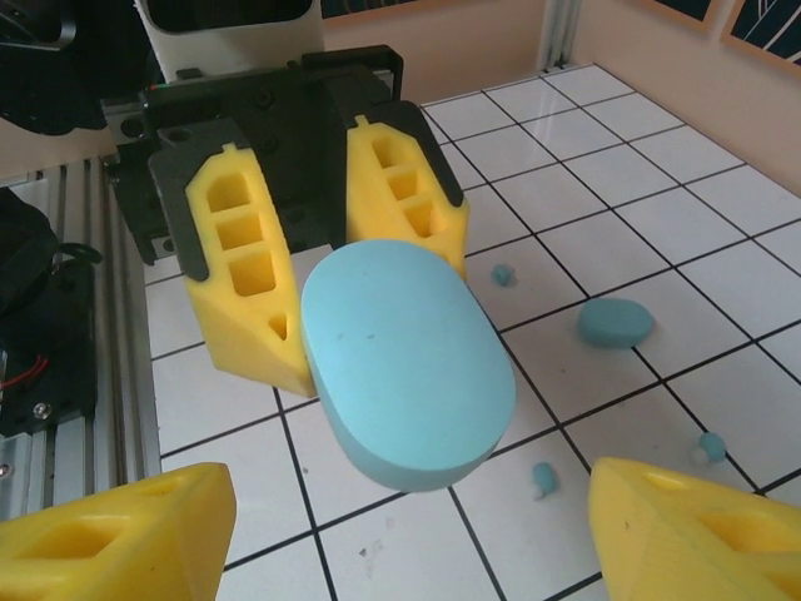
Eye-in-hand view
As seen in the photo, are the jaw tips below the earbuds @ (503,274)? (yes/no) yes
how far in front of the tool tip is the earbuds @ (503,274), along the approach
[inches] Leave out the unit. 14.8
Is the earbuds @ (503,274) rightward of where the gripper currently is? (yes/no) yes
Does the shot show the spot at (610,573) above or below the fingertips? below
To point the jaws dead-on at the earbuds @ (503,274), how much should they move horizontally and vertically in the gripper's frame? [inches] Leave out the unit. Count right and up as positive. [3.8, -4.5]
